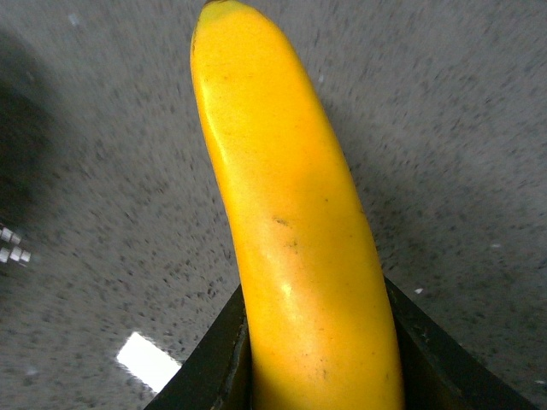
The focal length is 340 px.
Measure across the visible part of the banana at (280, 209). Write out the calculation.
Real span ≈ 3.1 cm
Edge pixels: (229, 219), (357, 195)
Span in the image = √((357 - 229)² + (219 - 195)²) = 130 px
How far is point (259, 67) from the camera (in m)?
0.09
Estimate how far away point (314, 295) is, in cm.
6.8
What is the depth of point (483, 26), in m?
0.18
